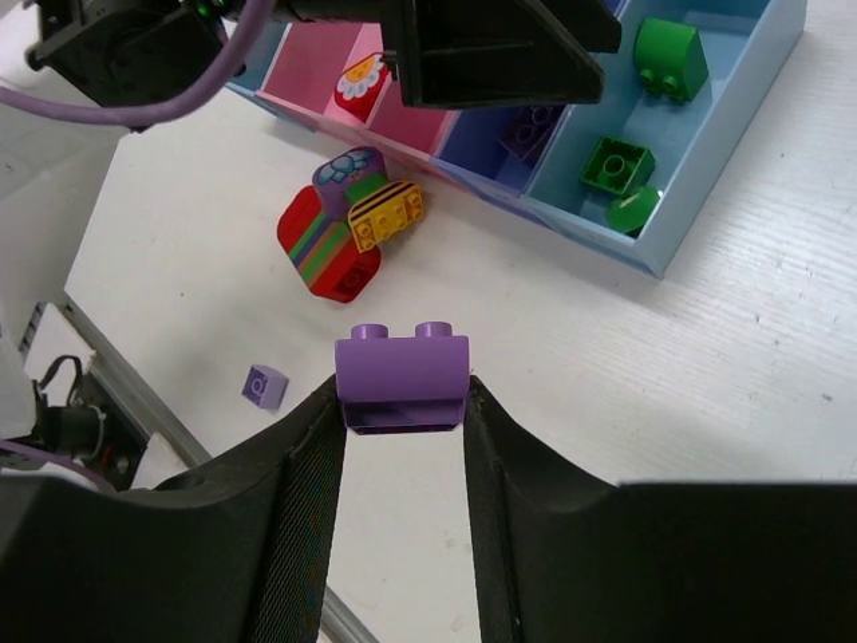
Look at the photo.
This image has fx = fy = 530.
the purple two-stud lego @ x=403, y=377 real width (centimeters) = 3.1
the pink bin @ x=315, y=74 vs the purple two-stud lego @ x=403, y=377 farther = pink bin
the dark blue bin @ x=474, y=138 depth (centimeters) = 36.2
